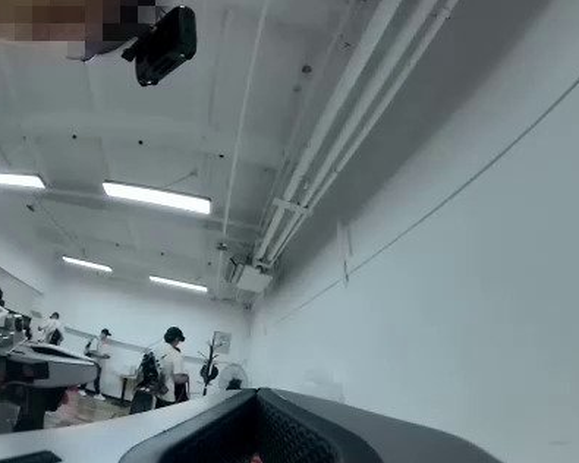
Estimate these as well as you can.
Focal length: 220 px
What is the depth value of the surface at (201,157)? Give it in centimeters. 261 cm.
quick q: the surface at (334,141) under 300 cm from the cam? Yep.
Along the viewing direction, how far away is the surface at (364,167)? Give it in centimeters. 201 cm.
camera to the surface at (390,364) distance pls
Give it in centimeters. 105 cm.
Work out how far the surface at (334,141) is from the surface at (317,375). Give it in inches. 65 in.
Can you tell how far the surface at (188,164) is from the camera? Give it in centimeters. 268 cm.
